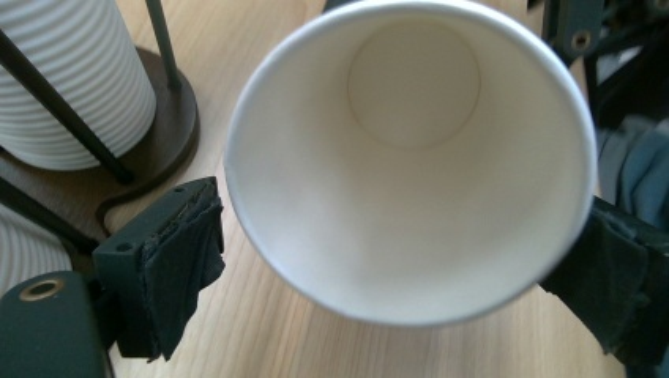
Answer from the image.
Prompt: What's the z-distance of the spot at pixel 174,238 from the camera in m?
Response: 0.068

Prompt: Find the distance between the spot at pixel 235,240 and the camera. (in m)
Response: 0.183

Prompt: Based on this photo, what's the distance between the spot at pixel 202,329 and the spot at pixel 191,122 in m?
Response: 0.113

Prompt: does the camera sit more than 0.1 metres from the spot at pixel 583,363
(Y/N)
Response: Y

Prompt: Estimate the true distance between the spot at pixel 174,238 and the spot at pixel 235,240. (in m)
Response: 0.118

Prompt: What's the depth of the spot at pixel 191,122 in this frame in m?
Response: 0.197

